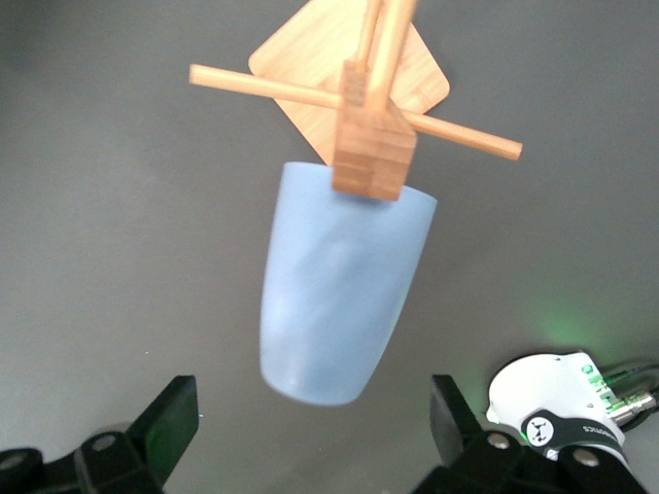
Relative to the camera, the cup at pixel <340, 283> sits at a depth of 17 centimeters.
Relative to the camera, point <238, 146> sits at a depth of 48 centimeters.
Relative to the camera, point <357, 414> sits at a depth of 68 centimeters.
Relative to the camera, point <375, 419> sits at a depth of 68 centimeters.
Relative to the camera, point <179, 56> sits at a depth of 43 centimeters.
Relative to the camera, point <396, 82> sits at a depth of 43 centimeters.
